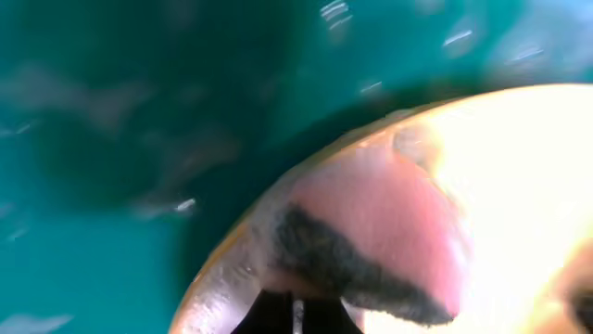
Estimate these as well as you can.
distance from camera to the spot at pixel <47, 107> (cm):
7
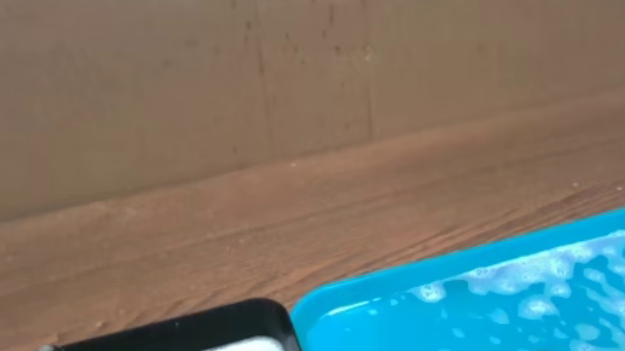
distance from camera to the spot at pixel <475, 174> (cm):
54
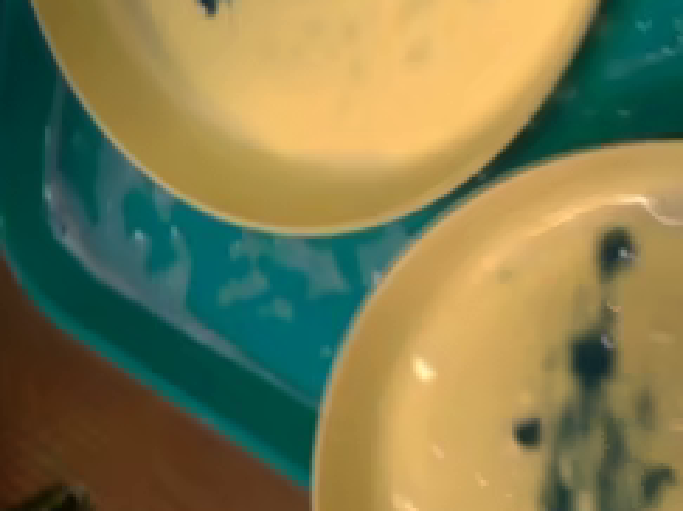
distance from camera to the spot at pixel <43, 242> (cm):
33
